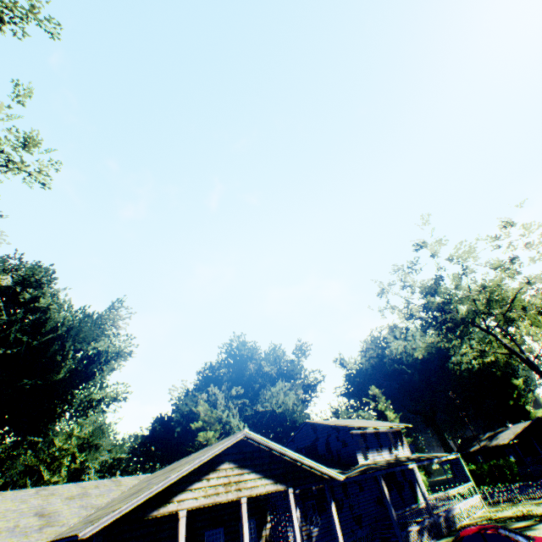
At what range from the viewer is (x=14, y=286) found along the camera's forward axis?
32.4m

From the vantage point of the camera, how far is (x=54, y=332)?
113ft

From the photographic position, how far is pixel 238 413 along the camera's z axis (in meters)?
41.3

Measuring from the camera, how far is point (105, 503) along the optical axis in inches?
501

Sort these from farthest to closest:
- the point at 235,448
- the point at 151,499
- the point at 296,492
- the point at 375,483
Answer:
the point at 375,483 → the point at 296,492 → the point at 235,448 → the point at 151,499

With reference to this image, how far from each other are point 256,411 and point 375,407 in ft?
86.3

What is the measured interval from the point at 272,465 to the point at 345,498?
15495mm

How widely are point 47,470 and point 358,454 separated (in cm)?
5790

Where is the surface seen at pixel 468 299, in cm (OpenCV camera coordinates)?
(1860, 267, 2548)

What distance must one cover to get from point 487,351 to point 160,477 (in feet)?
104

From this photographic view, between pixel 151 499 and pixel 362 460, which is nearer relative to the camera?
pixel 151 499

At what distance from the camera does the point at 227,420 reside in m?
38.7

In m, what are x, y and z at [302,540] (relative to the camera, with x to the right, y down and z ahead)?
(1.58, 13.44, 13.51)

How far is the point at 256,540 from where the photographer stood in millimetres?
14422

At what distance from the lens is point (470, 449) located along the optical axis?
4906cm

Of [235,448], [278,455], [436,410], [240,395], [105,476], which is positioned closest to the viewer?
[235,448]

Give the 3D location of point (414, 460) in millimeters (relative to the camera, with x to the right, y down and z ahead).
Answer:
(12704, 16752, 23984)

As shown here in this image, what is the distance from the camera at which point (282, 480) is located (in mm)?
12047

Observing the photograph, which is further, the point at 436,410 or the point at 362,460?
the point at 436,410

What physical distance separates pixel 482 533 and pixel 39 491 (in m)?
21.1

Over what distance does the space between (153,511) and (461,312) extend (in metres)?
30.3

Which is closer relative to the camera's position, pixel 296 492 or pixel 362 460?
pixel 296 492

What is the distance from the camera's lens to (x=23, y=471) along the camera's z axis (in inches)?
2083
